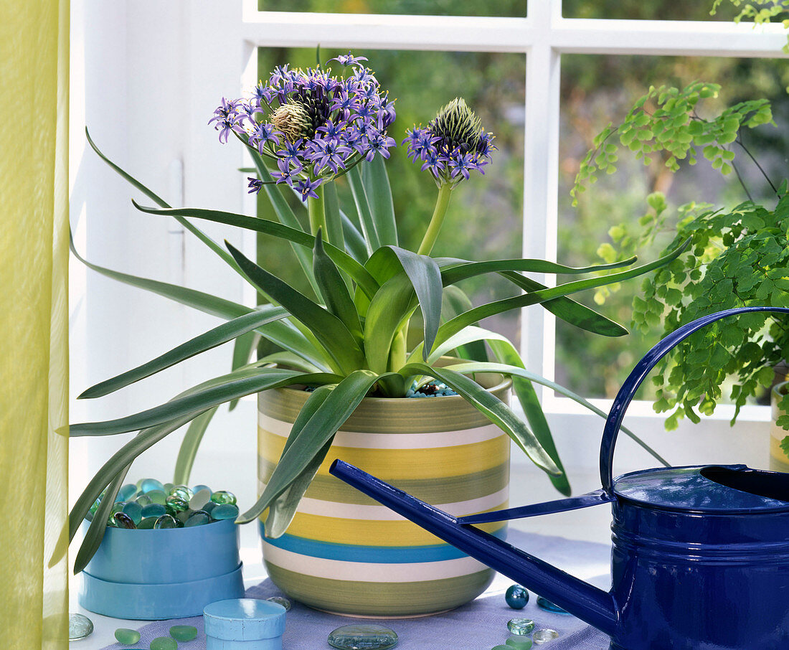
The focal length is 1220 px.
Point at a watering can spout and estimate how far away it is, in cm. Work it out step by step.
Location: (492, 552)
Edge pixels: (331, 465), (617, 618)
Size in pixels = √((617 - 331)² + (618 - 465)²) = 324 px
Physical size ≈ 22.3 cm
Distance from the camera = focal length × physical size / size in pixels = 1220 × 22.3 / 324 = 84.0 cm
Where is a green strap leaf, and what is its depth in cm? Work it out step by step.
Location: (201, 402)
Edge pixels: (71, 435), (336, 375)
Size in pixels = √((336 - 71)² + (435 - 375)²) = 272 px
Physical size ≈ 21.0 cm
Distance from the camera = focal length × physical size / size in pixels = 1220 × 21.0 / 272 = 94.2 cm
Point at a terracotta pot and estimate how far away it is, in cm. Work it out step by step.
Location: (367, 531)
Edge pixels: (284, 590), (509, 394)
Size in pixels = √((509 - 284)² + (590 - 394)²) = 298 px
Physical size ≈ 23.8 cm
Distance from the camera = focal length × physical size / size in pixels = 1220 × 23.8 / 298 = 97.4 cm
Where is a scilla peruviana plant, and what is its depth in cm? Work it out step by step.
Location: (344, 290)
Edge pixels: (74, 517), (490, 153)
Size in pixels = √((490 - 74)² + (517 - 153)²) = 553 px
Physical size ≈ 44.2 cm
Distance from the camera = focal length × physical size / size in pixels = 1220 × 44.2 / 553 = 97.5 cm
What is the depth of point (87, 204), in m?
1.179
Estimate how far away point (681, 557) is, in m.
0.808
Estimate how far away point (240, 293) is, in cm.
127.6
